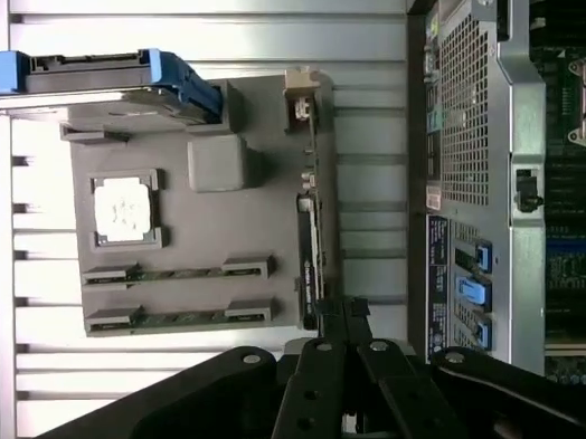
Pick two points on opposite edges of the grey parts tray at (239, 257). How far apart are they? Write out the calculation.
True size ≈ 21.4 cm
Opposite edges: (76, 213), (335, 199)
Size in the image = sqrt((335 - 76)^2 + (213 - 199)^2) = 259 px
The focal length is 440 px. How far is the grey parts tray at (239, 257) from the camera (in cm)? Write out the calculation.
Depth = focal length * true size / size in the image = 440 * 21.4 / 259 = 36.4 cm
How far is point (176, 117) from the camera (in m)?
0.286
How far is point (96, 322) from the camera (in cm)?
33.7
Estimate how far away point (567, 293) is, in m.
0.358
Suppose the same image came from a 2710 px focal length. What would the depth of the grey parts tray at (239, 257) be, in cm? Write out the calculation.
Depth = focal length * true size / size in the image = 2710 * 21.4 / 259 = 223.9 cm
